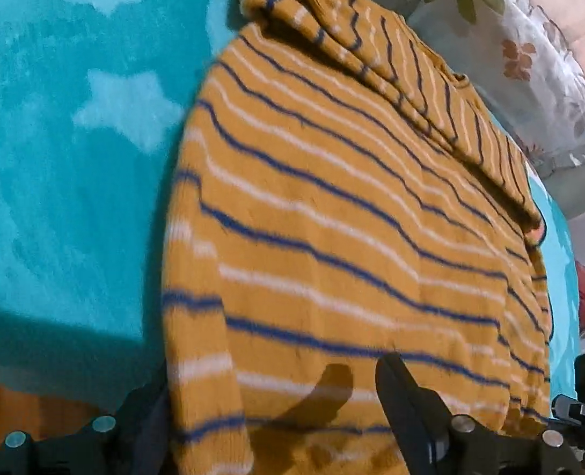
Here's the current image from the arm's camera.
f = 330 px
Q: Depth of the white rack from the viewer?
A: No white rack in view, so I can't say.
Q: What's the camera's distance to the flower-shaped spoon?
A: I can't find the flower-shaped spoon in this picture.
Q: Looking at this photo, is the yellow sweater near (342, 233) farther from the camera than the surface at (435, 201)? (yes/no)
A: no
